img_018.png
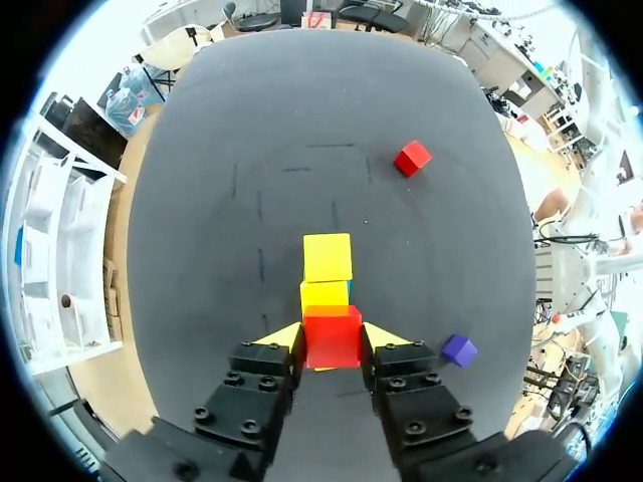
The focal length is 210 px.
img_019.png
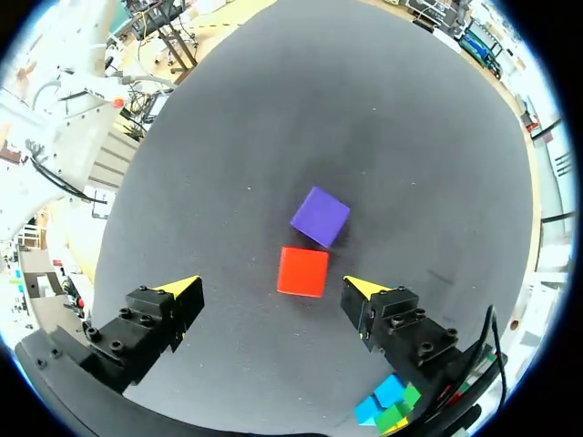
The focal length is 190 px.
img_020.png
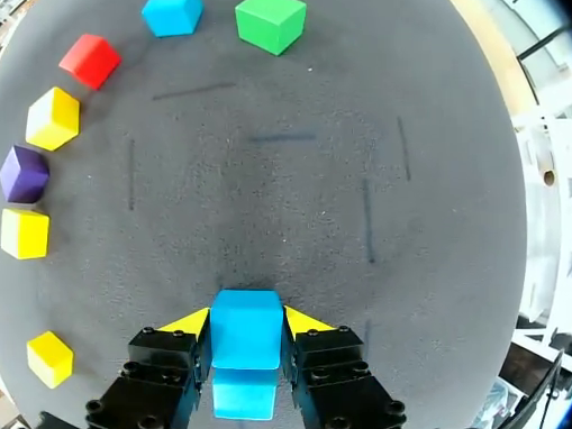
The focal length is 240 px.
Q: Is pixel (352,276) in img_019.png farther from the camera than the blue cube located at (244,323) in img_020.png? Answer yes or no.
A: Yes.
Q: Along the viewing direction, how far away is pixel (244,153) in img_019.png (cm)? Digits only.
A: 16.0
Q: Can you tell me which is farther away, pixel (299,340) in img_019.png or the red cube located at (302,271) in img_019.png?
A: pixel (299,340) in img_019.png
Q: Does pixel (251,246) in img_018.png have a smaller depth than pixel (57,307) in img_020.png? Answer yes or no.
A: No.
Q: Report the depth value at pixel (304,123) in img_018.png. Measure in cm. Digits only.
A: 24.5
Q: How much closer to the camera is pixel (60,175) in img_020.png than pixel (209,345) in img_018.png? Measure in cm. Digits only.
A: 9.3
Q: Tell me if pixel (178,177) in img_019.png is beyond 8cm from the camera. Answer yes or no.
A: Yes.
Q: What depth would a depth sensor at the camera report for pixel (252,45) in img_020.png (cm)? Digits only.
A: 12.2
